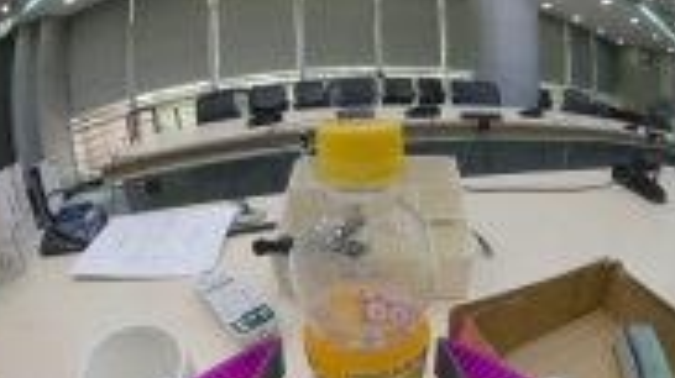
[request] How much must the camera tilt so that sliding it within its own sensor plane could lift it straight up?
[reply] Around 19 degrees
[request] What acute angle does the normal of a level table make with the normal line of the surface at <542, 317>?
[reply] Around 83 degrees
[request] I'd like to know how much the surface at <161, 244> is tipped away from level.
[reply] Around 2 degrees
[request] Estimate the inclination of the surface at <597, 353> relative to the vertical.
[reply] Around 89 degrees
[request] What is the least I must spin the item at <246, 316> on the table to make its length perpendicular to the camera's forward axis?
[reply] Around 47 degrees
